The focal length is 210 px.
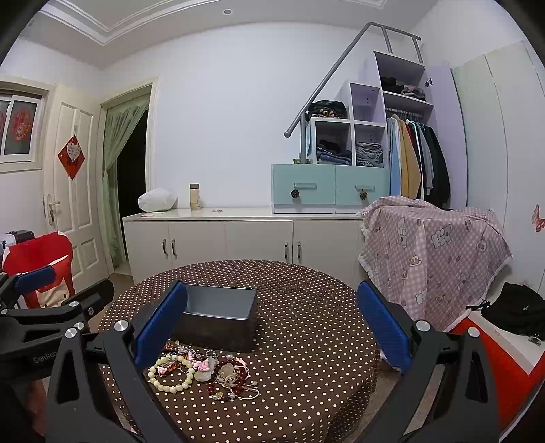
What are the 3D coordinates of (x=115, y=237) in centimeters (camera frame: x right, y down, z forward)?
(-186.6, 17.3, 201.2)

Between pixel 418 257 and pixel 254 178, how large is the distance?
47.63 inches

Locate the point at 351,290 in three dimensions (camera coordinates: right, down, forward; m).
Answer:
(0.187, 0.159, 0.452)

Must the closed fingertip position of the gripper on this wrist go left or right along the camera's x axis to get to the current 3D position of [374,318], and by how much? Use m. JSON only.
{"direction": "right", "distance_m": 0.051}

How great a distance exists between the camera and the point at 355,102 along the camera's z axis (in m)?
1.247

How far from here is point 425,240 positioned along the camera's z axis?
652 millimetres

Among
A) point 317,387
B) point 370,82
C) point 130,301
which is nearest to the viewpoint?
point 317,387

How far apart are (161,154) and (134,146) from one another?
29.46 inches

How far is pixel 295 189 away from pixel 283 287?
78.7cm

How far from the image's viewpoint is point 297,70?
136.3cm

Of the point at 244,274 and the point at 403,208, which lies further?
the point at 403,208

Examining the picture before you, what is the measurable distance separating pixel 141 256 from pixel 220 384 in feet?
4.255

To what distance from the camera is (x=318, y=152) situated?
1173 millimetres

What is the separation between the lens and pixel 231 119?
1.471 metres

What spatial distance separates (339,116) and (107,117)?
2424 millimetres

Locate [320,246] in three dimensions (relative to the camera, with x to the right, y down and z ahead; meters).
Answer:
(0.269, 0.133, 1.145)

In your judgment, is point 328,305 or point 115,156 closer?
point 328,305

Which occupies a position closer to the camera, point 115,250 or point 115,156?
point 115,156

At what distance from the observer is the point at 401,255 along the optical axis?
80.4cm

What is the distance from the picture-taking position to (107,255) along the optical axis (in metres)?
1.839

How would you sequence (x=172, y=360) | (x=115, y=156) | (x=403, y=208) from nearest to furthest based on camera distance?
(x=172, y=360), (x=403, y=208), (x=115, y=156)

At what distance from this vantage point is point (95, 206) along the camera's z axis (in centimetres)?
166.4

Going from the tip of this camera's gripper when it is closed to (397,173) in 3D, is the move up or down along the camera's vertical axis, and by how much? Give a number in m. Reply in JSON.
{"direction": "up", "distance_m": 0.328}

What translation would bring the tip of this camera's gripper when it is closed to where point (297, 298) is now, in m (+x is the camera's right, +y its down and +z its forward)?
(0.055, 0.128, 0.312)

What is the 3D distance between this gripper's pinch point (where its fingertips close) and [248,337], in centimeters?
19.5

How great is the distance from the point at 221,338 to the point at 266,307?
0.149 m

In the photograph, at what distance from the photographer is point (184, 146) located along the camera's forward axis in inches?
60.31
